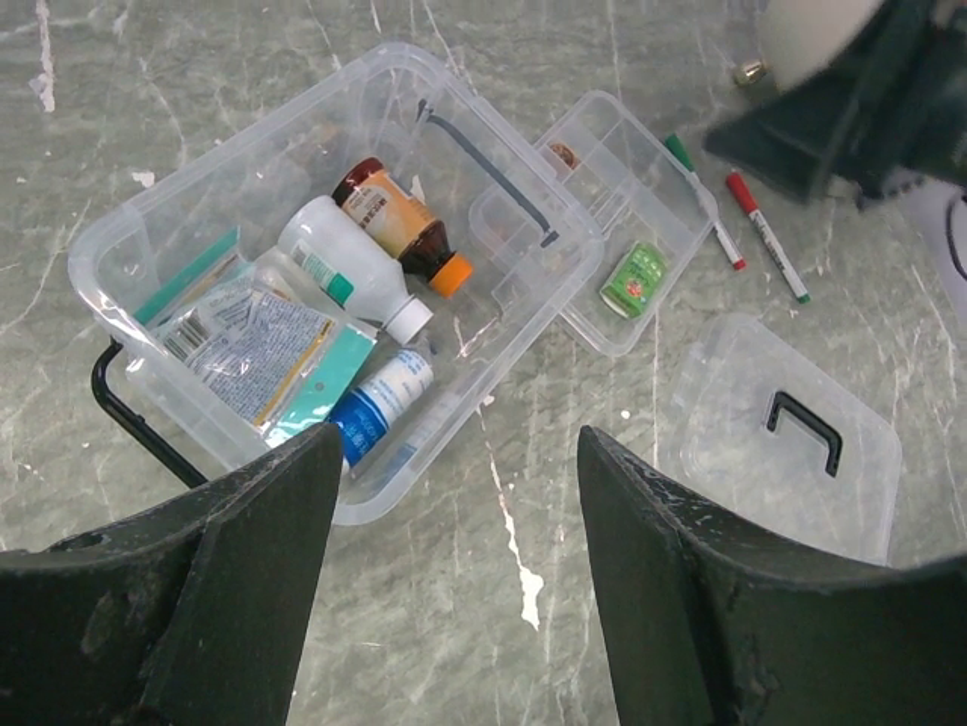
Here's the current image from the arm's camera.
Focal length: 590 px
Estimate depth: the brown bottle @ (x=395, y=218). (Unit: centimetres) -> About 37 cm from the camera.
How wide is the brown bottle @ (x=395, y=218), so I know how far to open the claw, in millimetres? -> 39 mm
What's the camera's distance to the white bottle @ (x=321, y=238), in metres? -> Looks like 0.35 m.
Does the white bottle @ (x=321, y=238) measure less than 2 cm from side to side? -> No.
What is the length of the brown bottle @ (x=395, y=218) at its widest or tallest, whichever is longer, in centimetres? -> I'd guess 10 cm.
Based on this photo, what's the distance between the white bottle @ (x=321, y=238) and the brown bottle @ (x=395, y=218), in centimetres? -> Straight line: 5 cm.
